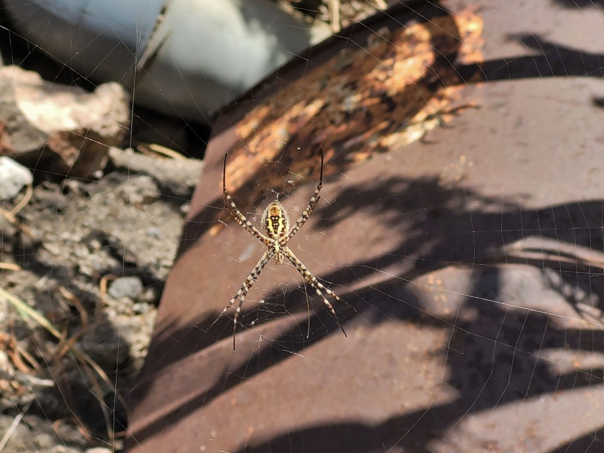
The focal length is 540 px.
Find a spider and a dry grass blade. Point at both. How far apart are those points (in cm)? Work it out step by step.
Spider: pixel (274, 246), depth ≈ 17.0 cm
Dry grass blade: pixel (159, 151), depth ≈ 21.5 cm
Difference across the image ≈ 6.0 cm
Depth difference = 21.5 − 17.0 = 4.5 cm
Straight-line distance = √(difference across the image² + depth difference²) = √(6.0² + 4.5²) = 7.5 cm
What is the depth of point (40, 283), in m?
0.193
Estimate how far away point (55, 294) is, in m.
0.192
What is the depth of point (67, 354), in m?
0.184
